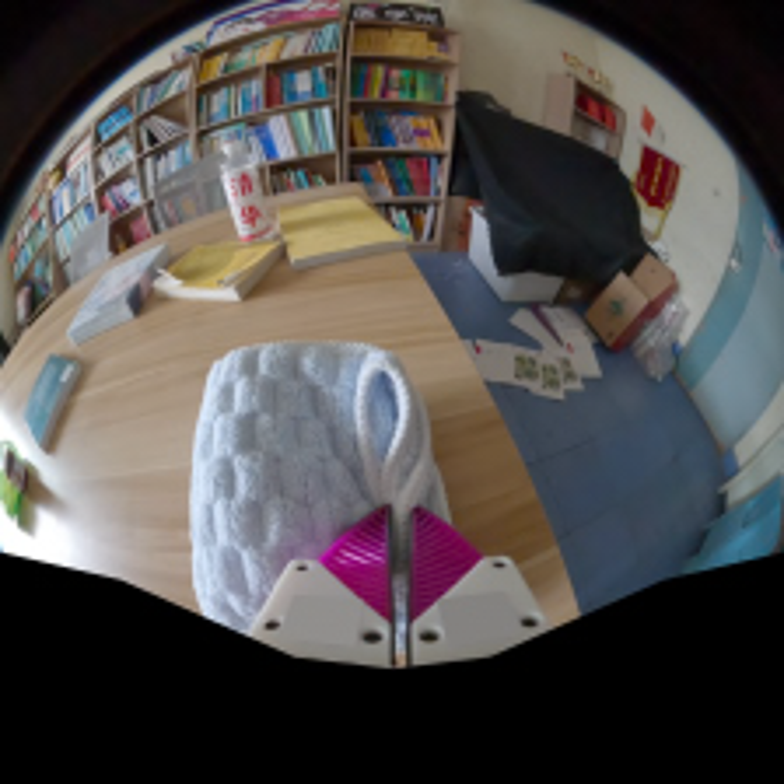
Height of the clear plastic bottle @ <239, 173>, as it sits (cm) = 19.0
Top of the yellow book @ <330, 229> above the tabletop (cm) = 1.9
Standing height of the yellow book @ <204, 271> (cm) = 3.4
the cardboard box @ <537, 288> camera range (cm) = 148.6
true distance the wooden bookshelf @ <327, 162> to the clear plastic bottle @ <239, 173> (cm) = 141.1
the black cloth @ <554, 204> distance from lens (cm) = 120.2
